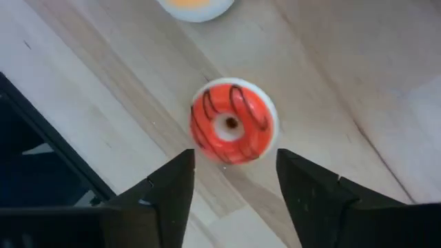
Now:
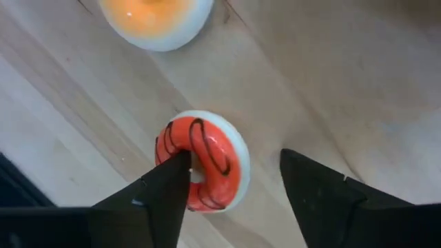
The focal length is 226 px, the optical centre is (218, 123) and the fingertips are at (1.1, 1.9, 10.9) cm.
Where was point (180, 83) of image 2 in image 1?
[210, 53]
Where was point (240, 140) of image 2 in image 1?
[271, 104]
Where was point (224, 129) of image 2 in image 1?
[258, 93]
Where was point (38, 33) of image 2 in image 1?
[86, 9]
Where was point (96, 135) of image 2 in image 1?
[130, 101]
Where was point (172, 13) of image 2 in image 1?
out of view
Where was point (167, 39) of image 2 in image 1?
[202, 11]
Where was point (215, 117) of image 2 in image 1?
[248, 84]
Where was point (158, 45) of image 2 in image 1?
[193, 15]
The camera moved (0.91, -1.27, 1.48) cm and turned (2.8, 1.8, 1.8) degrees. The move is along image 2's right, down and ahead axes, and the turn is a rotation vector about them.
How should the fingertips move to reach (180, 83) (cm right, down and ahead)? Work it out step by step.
Match in image 1: (210, 53)
Lens distortion: small
With the camera's turn undone = (210, 53) rotated by (-2.8, -1.8, -1.8) degrees = (201, 65)
Parallax in x = 201 − 180 = 21 px
Pixels from centre = 201 − 218 = -17 px
Depth = (focal length × move right − pixels from centre × move ahead) ÷ parallax = (226 × 0.91 − (-17) × 1.48) ÷ 21 = (205.66 − (-25.16)) ÷ 21 = 230.82 ÷ 21 = 11.0 cm
Right of the camera = (x − centre x) × depth ÷ focal length = (180 − 218) × 11.0 ÷ 226 = -1.8 cm
Down from the camera = (y − centre y) × depth ÷ focal length = (83 − 123) × 11.0 ÷ 226 = -1.9 cm
Offset = (right, down, depth) − fingertips = (-1.8, -1.9, 11.0) − (1.1, 1.9, 10.9) = (-2.9, -3.8, 0.1) cm
Would closing now pinch that exact spot? no
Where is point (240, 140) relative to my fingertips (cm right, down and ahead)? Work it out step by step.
Match in image 1: (271, 104)
Lens distortion: small
With the camera's turn undone = (271, 104) rotated by (-2.8, -1.8, -1.8) degrees = (263, 114)
Parallax in y = 114 − 140 = -26 px
Pixels from centre = 114 − 123 = -9 px
Depth = (focal length × move down − pixels from centre × move ahead) ÷ parallax = (226 × (-1.27) − (-9) × 1.48) ÷ (-26) = (-287.02 − (-13.32)) ÷ (-26) = -273.7 ÷ (-26) = 10.5 cm
Right of the camera = (x − centre x) × depth ÷ focal length = (240 − 218) × 10.5 ÷ 226 = 1.0 cm
Down from the camera = (y − centre y) × depth ÷ focal length = (140 − 123) × 10.5 ÷ 226 = 0.8 cm
Offset = (right, down, depth) − fingertips = (1.0, 0.8, 10.5) − (1.1, 1.9, 10.9) = (-0.1, -1.1, -0.4) cm
Would closing now pinch that exact spot? maybe
